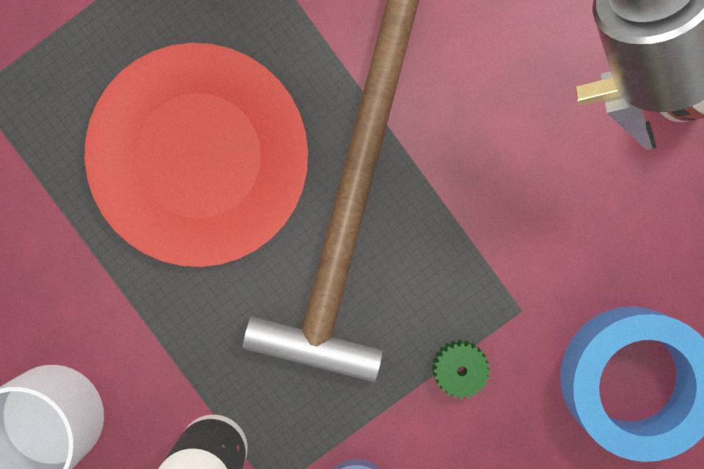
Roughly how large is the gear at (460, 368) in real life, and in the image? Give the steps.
True size: about 4.4 cm
Edge pixels: (439, 385), (483, 352)
Apparent size = sqrt((483 - 439)^2 + (385 - 352)^2) = 55 px
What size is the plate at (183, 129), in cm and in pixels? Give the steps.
True size: about 17.8 cm
Edge pixels: (146, 55), (246, 254)
Apparent size = sqrt((246 - 146)^2 + (254 - 55)^2) = 223 px
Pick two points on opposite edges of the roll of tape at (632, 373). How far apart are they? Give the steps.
True size: about 12.0 cm
Edge pixels: (632, 306), (632, 459)
Apparent size = 459 - 306 = 153 px
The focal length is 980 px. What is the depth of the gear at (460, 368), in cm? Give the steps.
Distance from the camera = focal length * true size / apparent size = 980 * 4.4 / 55 = 78.4 cm
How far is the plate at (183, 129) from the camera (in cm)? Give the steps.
Distance from the camera = focal length * true size / apparent size = 980 * 17.8 / 223 = 78.2 cm
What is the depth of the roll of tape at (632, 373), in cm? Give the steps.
Distance from the camera = focal length * true size / apparent size = 980 * 12.0 / 153 = 76.9 cm
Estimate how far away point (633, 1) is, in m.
0.492
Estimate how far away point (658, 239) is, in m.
0.806
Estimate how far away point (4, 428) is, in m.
0.808
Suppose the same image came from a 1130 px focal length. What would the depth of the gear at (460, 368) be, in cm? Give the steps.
Distance from the camera = focal length * true size / apparent size = 1130 * 4.4 / 55 = 90.4 cm
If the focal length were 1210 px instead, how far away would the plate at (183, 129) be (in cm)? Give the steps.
Distance from the camera = focal length * true size / apparent size = 1210 * 17.8 / 223 = 96.6 cm
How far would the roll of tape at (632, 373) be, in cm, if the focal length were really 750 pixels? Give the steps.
Distance from the camera = focal length * true size / apparent size = 750 * 12.0 / 153 = 58.8 cm
